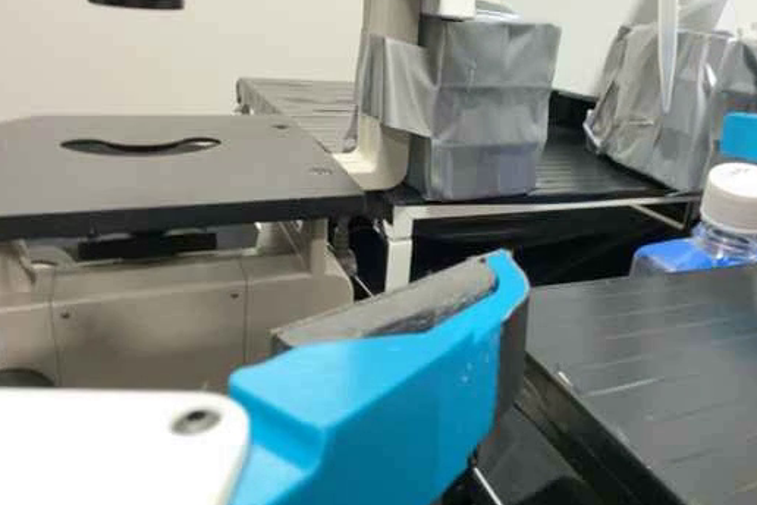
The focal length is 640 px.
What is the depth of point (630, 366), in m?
0.238
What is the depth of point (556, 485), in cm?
23.8
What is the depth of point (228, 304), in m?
0.341
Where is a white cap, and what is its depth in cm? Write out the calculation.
Position in the image: (741, 201)
Endpoints: (733, 231), (750, 165)
Span in pixels = √((750 − 733)² + (231 − 165)²) = 68 px
True span ≈ 4.1 cm
Depth = focal length × true span ÷ span in pixels = 640 × 4.1 ÷ 68 = 38.6 cm
